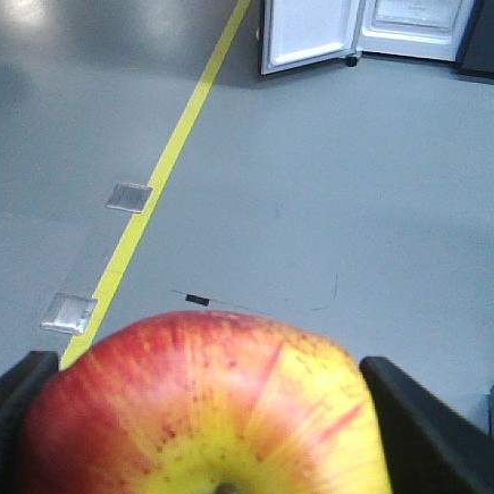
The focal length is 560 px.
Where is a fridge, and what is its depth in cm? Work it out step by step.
Pixel: (301, 31)
Edges: (259, 37), (462, 37)
Span in the image = 462 - 259 = 203 px
Physical span ~ 75.6 cm
Distance = focal length * physical span / span in the image = 560 * 75.6 / 203 = 208.6 cm
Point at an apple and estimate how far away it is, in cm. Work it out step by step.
Pixel: (203, 426)
Edges: (22, 428), (377, 428)
Span in the image = 377 - 22 = 355 px
Physical span ~ 6.4 cm
Distance = focal length * physical span / span in the image = 560 * 6.4 / 355 = 10.1 cm
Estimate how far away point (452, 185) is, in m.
1.720
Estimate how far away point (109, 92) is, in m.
2.111
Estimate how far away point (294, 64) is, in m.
2.056
